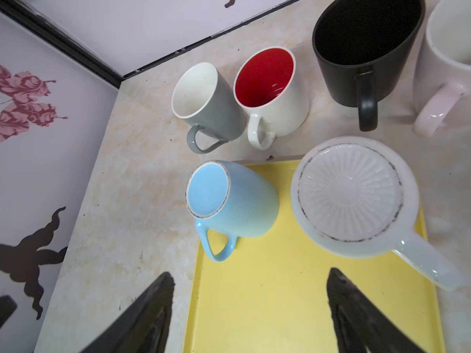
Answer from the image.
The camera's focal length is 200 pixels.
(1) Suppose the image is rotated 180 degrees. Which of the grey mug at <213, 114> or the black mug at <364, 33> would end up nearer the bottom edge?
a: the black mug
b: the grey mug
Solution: a: the black mug
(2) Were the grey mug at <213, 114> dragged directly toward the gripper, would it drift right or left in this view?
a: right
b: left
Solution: a: right
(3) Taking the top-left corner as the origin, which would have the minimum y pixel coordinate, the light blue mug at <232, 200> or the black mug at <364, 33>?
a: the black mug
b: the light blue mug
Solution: a: the black mug
